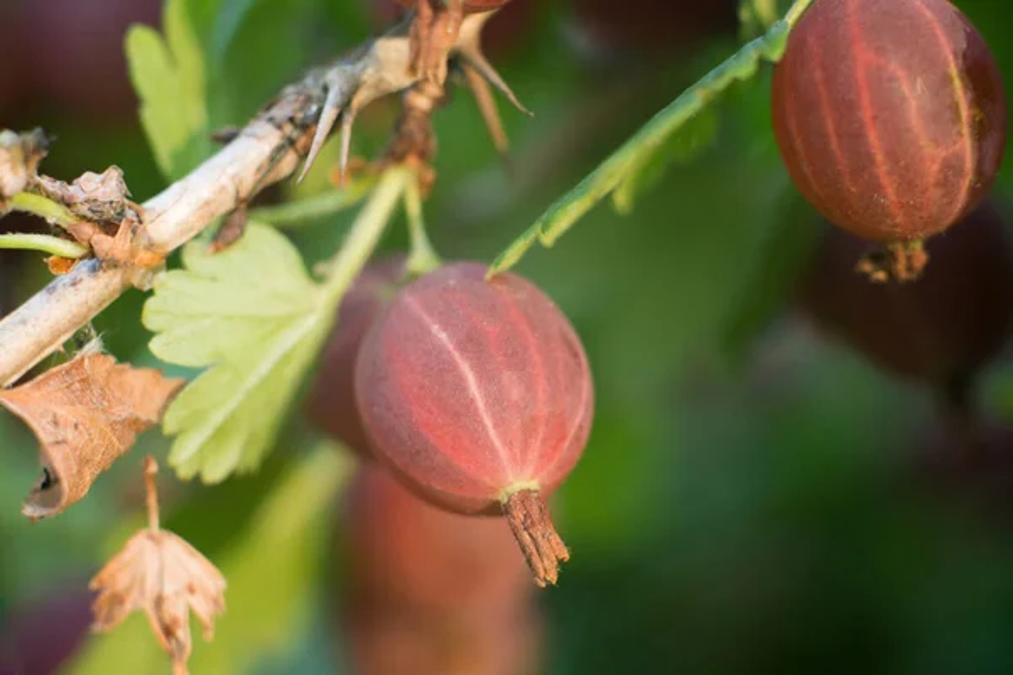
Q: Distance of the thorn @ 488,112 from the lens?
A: 15.4 cm
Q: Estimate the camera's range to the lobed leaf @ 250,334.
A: 15.0 cm
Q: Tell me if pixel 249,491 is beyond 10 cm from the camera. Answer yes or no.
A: yes
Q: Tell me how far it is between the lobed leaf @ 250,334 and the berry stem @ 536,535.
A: 3.2 cm
